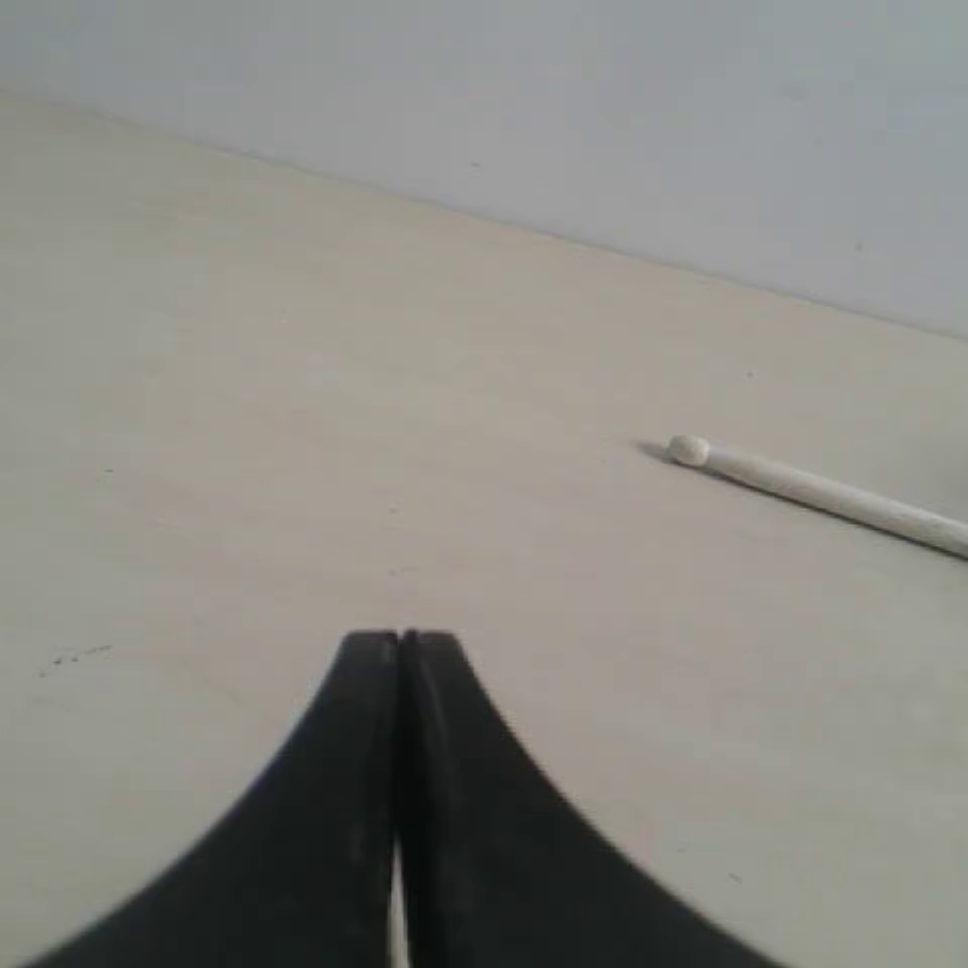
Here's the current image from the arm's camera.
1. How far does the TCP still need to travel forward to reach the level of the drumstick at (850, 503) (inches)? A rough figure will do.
13
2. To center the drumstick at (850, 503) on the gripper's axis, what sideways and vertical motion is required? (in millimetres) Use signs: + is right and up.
208, -119
